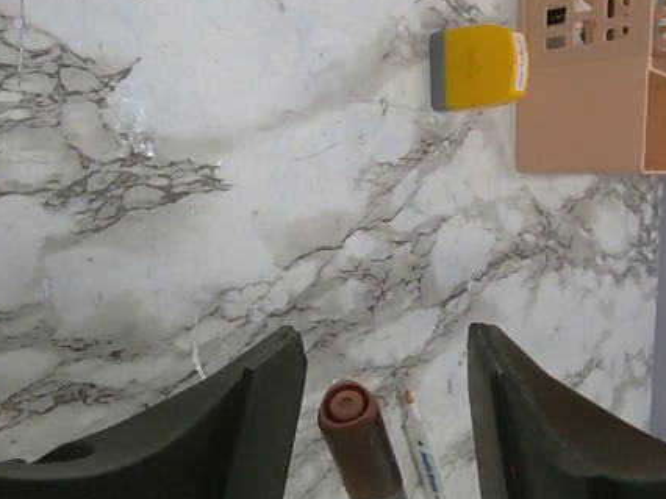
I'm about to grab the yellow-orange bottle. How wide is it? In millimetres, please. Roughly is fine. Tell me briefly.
55 millimeters
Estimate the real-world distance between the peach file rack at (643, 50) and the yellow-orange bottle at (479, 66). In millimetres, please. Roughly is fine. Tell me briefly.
Around 109 millimeters.
